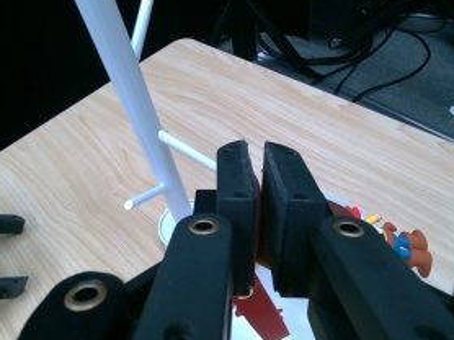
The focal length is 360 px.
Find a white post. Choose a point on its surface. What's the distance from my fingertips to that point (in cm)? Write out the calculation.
Where the fingertips would meet: at (254, 180), depth ≈ 11.2 cm
White post: at (121, 58), depth ≈ 20.5 cm
Ahead = object depth - fingertip depth = 20.5 - 11.2 = 9.3 cm
Right of the fingertips ≈ -6.9 cm
Down from the fingertips ≈ -6.6 cm
Straight-line distance = √(ahead² + right² + down²) = √(9.3² + (-6.9)² + (-6.6)²) = 13.3 cm
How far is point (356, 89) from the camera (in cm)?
141.5
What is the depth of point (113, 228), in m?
0.38
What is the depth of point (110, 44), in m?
0.20
